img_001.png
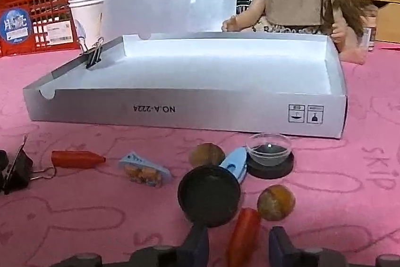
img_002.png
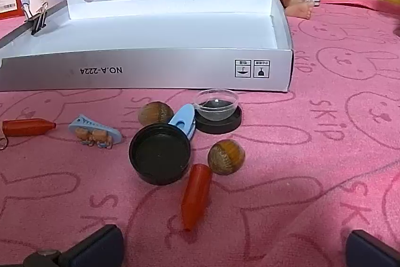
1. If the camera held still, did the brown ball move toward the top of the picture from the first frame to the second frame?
yes
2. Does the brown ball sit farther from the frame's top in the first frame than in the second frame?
yes
